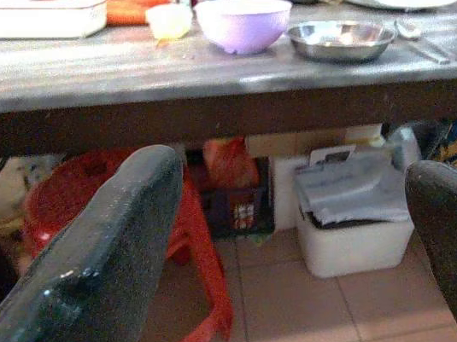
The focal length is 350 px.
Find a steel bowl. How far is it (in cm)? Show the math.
Position in the image: (319, 46)
Endpoints: (290, 39), (389, 43)
Size in pixels = sqrt((389 - 290)^2 + (43 - 39)^2) = 99 px
Actual size ≈ 13.0 cm
Distance from the camera = focal length * actual size / size in pixels = 350 * 13.0 / 99 = 46.0 cm
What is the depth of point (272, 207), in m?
1.116
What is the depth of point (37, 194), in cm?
61.4
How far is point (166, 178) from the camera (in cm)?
8.5
